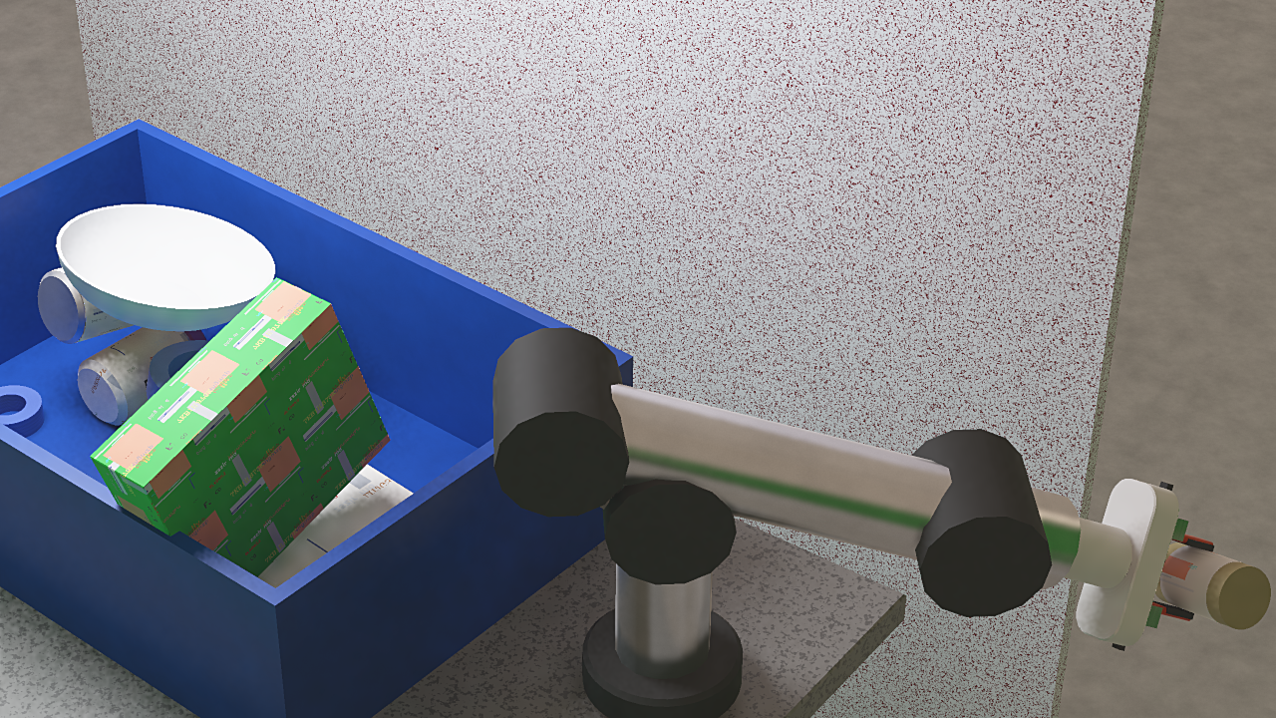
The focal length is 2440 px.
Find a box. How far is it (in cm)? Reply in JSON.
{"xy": [249, 432], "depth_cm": 181.9}
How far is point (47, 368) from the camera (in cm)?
224.9
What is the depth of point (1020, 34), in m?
2.068
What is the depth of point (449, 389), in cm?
214.5
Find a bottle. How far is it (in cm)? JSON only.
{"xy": [1214, 586], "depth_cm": 183.2}
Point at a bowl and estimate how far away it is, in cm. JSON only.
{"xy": [163, 265], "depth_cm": 216.8}
